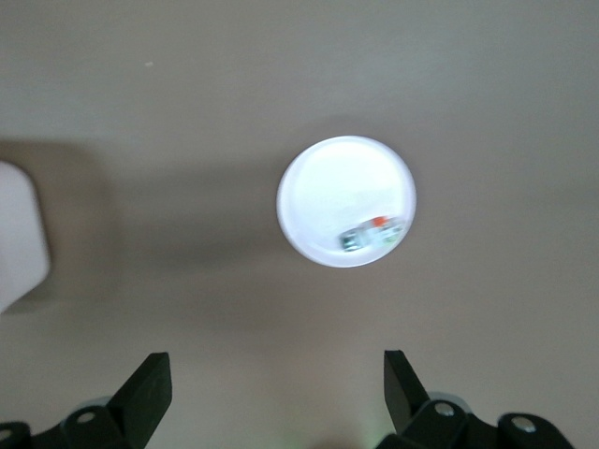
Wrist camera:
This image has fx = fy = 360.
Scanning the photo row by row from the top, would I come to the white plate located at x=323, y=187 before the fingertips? yes
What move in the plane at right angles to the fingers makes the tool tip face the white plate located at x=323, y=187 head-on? right: 4.4 centimeters and up: 7.3 centimeters
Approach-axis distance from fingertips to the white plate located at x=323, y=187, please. approximately 35.3 centimeters
